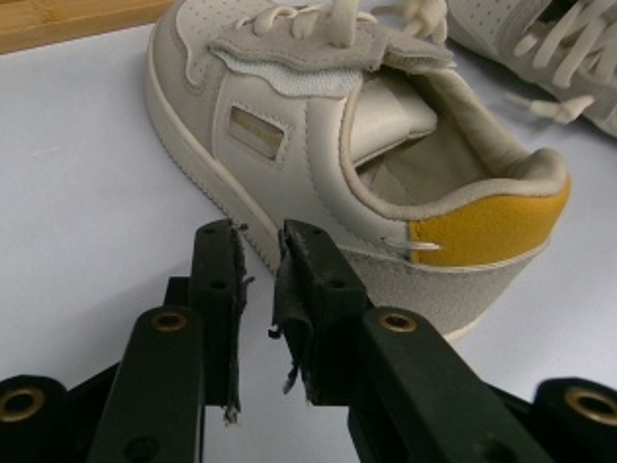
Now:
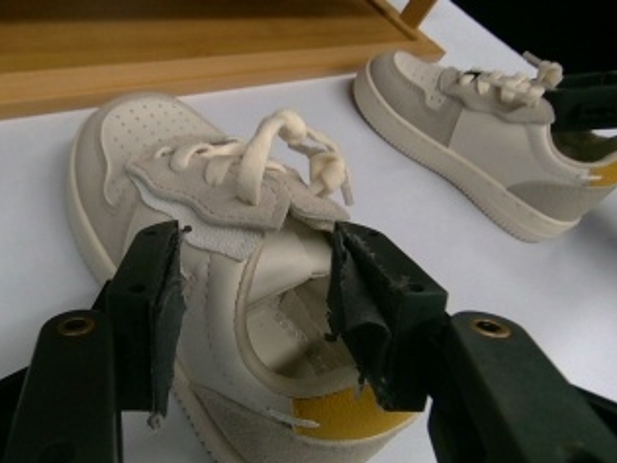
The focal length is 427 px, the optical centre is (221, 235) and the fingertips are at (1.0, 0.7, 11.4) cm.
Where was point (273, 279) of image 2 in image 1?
[370, 136]
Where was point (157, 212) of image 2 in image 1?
[246, 76]
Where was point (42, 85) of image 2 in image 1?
[110, 0]
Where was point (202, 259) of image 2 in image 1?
[298, 108]
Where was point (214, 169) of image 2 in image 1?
[301, 22]
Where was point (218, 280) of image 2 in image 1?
[318, 122]
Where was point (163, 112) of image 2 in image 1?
[236, 1]
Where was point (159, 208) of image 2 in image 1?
[248, 72]
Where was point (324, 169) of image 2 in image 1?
[421, 7]
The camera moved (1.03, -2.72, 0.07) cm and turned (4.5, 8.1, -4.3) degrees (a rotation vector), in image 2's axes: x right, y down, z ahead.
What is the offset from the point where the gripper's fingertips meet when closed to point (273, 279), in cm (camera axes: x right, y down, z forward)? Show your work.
Match in image 1: (370, 136)
Lens distortion: small
Without the rotation = (370, 136) rotated by (-4.5, -8.1, 4.3) degrees = (309, 182)
Disparity in y = 182 - 279 = -97 px
Pixels from centre = 182 - 235 = -53 px
Depth = (focal length × move down - pixels from centre × move ahead) / disparity = (427 × (-2.72) - (-53) × 0.07) / (-97) = (-1161.44 - (-3.71)) / (-97) = -1157.73 / (-97) = 11.9 cm
Right of the camera = (x - centre x) × depth / focal length = (273 - 221) × 11.9 / 427 = 1.4 cm
Down from the camera = (y - centre y) × depth / focal length = (279 - 235) × 11.9 / 427 = 1.2 cm
Offset = (right, down, depth) - fingertips = (1.4, 1.2, 11.9) - (1.0, 0.7, 11.4) = (0.4, 0.5, 0.5) cm
Between the fingers? yes
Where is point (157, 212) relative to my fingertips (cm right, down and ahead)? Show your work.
Match in image 1: (246, 76)
Lens distortion: small
Without the rotation = (246, 76) rotated by (-4.5, -8.1, 4.3) degrees = (196, 113)
Disparity in y = 113 - 212 = -99 px
Pixels from centre = 113 - 235 = -122 px
Depth = (focal length × move down - pixels from centre × move ahead) / disparity = (427 × (-2.72) - (-122) × 0.07) / (-99) = (-1161.44 - (-8.54)) / (-99) = -1152.9 / (-99) = 11.6 cm
Right of the camera = (x - centre x) × depth / focal length = (157 - 221) × 11.6 / 427 = -1.7 cm
Down from the camera = (y - centre y) × depth / focal length = (212 - 235) × 11.6 / 427 = -0.6 cm
Offset = (right, down, depth) - fingertips = (-1.7, -0.6, 11.6) - (1.0, 0.7, 11.4) = (-2.7, -1.3, 0.2) cm
Between the fingers? maybe
